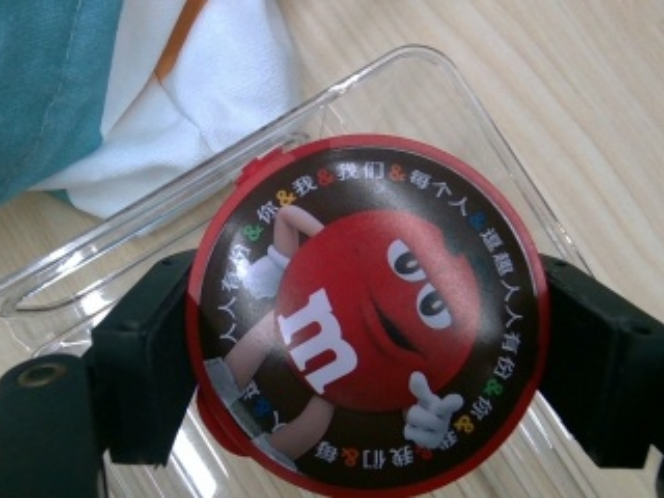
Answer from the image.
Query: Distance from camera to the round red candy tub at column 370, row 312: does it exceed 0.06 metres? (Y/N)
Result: Y.
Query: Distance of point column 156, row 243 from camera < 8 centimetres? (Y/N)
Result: N.
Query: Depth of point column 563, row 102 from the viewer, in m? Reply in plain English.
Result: The depth of point column 563, row 102 is 0.194 metres.
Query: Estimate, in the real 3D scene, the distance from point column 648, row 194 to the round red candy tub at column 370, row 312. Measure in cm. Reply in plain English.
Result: The estimated distance from the round red candy tub at column 370, row 312 to point column 648, row 194 is 17.7 centimetres.
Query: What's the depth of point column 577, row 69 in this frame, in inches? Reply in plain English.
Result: Measured from the camera, point column 577, row 69 is 7.7 inches away.
